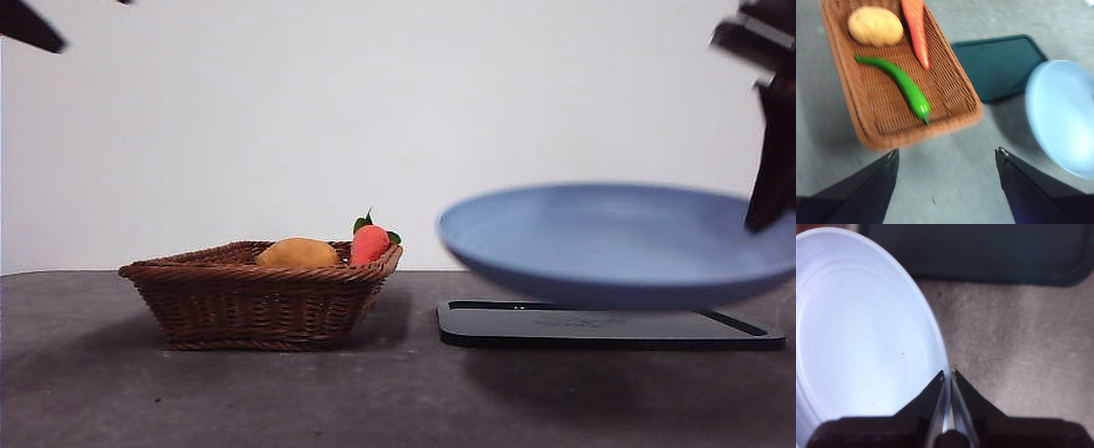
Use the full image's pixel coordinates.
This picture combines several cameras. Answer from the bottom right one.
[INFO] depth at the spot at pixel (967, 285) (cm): 22.8
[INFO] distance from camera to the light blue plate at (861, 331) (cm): 17.3
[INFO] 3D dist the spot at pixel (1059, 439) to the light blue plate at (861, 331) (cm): 15.8
